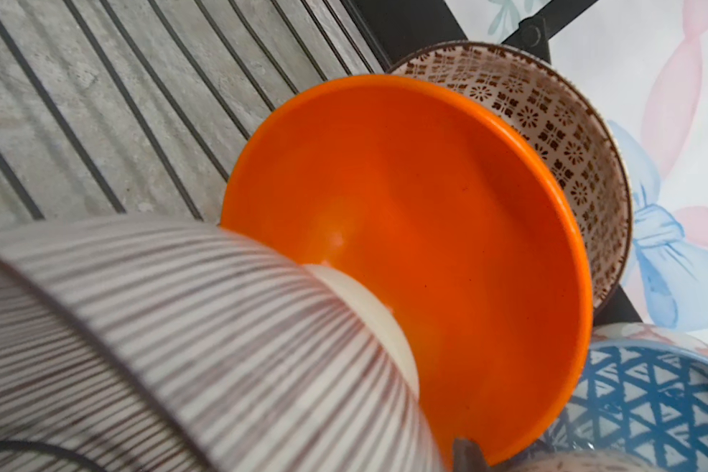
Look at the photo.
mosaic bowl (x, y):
<574, 118>
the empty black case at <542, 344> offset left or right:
Not in the image.
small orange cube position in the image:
No small orange cube in view.
